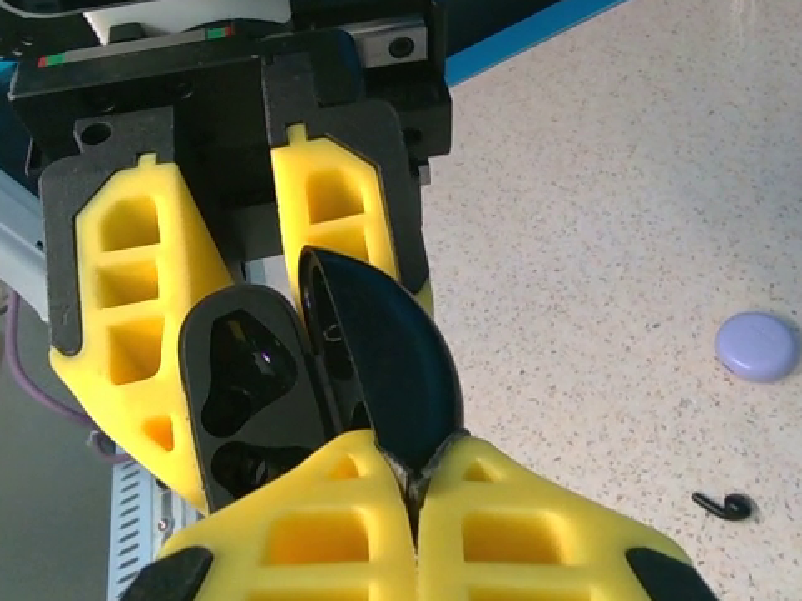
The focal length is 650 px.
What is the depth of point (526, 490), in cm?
7.4
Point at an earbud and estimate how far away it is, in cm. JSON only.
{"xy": [724, 505], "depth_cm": 38.8}
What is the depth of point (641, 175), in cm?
58.1
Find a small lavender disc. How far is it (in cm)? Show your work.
Position in the image: (756, 345)
Opposite edges: (758, 312), (758, 382)
Size in pixels = 382 - 312 = 70 px
Physical size ≈ 4.8 cm
Distance = focal length · physical size / size in pixels = 650 · 4.8 / 70 = 44.6 cm
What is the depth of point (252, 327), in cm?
10.6
